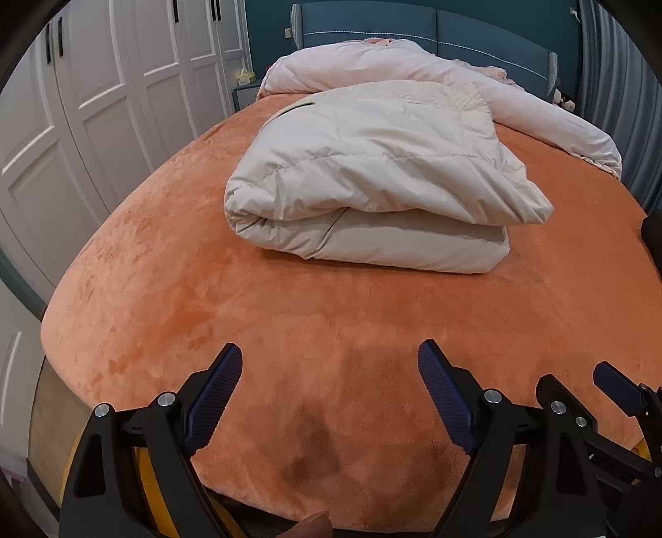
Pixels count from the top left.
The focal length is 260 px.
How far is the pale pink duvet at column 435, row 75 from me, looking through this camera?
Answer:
63.0 centimetres
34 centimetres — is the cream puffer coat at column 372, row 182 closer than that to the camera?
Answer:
yes
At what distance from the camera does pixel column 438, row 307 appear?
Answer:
19.4 centimetres
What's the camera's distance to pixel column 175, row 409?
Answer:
6.3 centimetres
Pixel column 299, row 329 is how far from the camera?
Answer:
18.5 centimetres
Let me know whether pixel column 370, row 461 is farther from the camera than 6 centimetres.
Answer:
yes
